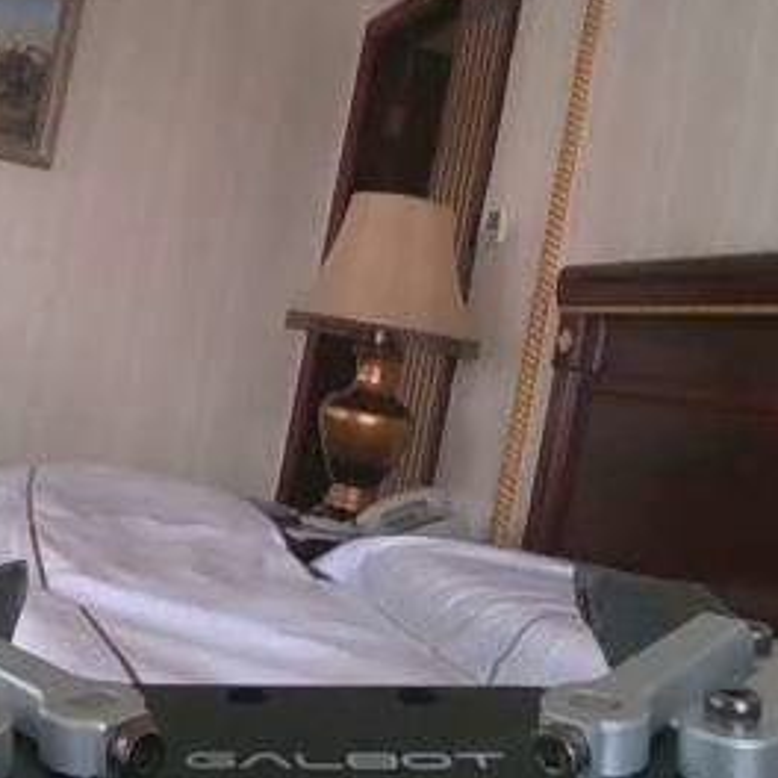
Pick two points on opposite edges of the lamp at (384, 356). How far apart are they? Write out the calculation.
Physical size ~ 57.6 cm
Opposite edges: (360, 193), (400, 455)
Size in the image = sqrt((400 - 360)**2 + (455 - 193)**2) = 265 px
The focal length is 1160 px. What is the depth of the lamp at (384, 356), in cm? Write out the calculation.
Distance = focal length * physical size / size in the image = 1160 * 57.6 / 265 = 252.1 cm
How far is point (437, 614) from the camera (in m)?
1.512
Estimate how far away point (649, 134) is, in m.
2.045
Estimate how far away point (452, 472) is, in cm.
254.0
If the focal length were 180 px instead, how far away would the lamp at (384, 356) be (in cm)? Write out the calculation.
Distance = focal length * physical size / size in the image = 180 * 57.6 / 265 = 39.1 cm
